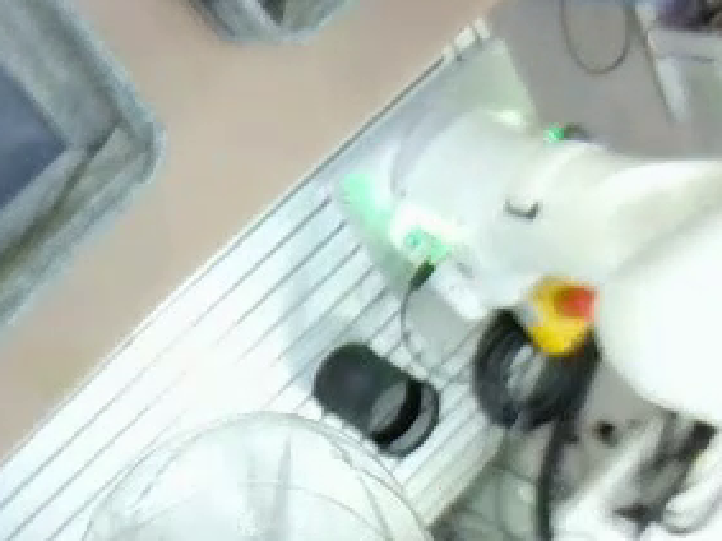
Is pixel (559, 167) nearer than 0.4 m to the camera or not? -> no
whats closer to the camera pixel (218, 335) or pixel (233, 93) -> pixel (233, 93)
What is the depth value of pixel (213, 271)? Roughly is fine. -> 0.80 m
